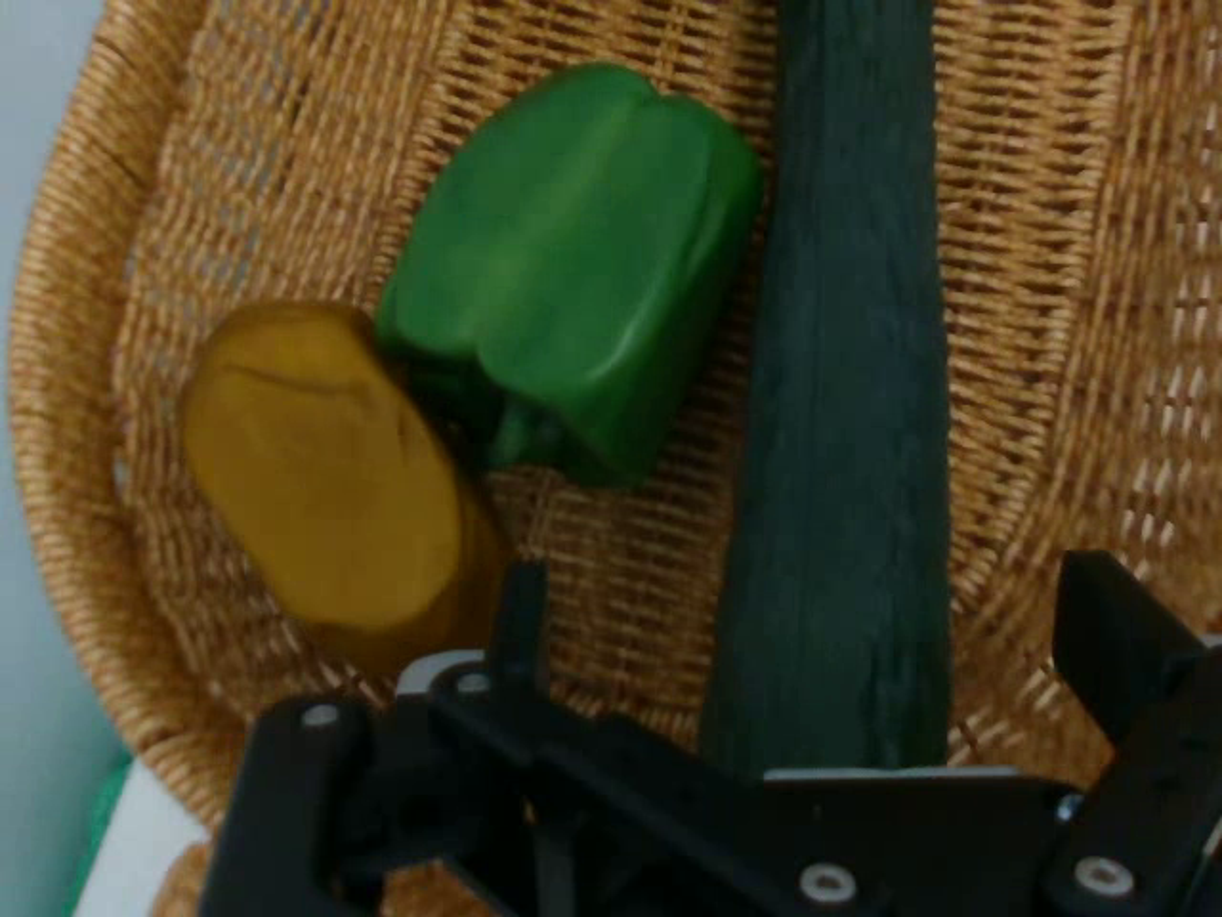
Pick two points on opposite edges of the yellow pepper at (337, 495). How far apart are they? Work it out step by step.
Real size ≈ 4.4 cm
Endpoints: (248, 556), (434, 429)
Size in pixels = √((434 - 248)² + (556 - 429)²) = 225 px
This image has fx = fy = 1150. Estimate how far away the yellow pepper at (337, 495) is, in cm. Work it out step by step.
Depth = focal length · real size / size in pixels = 1150 · 4.4 / 225 = 22.5 cm
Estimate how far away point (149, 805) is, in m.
0.302
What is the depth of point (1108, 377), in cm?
26.9
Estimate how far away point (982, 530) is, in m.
0.266
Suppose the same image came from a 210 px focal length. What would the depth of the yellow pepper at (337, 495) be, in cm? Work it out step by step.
Depth = focal length · real size / size in pixels = 210 · 4.4 / 225 = 4.1 cm
